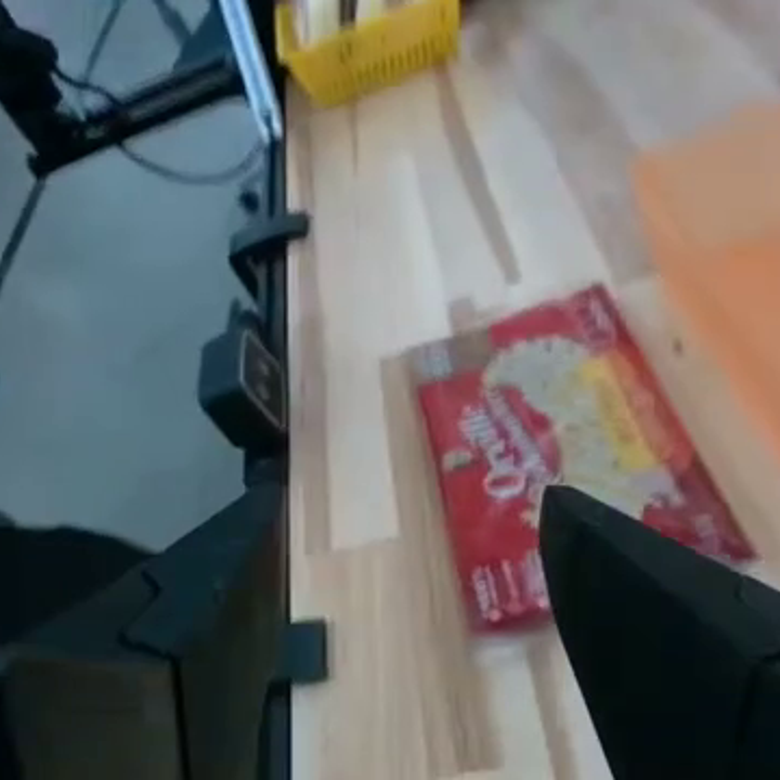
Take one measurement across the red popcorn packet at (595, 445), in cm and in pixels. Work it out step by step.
Real size ≈ 10.2 cm
Endpoints: (442, 490), (679, 421)
Apparent size = √((679 − 442)² + (490 − 421)²) = 247 px
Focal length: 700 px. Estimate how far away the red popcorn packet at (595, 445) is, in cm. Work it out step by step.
Depth = focal length × real size ÷ apparent size = 700 × 10.2 ÷ 247 = 28.9 cm
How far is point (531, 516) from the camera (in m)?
0.285
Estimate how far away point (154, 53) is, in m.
3.168
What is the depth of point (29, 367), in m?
2.152
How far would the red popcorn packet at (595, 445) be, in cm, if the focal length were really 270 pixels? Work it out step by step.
Depth = focal length × real size ÷ apparent size = 270 × 10.2 ÷ 247 = 11.1 cm
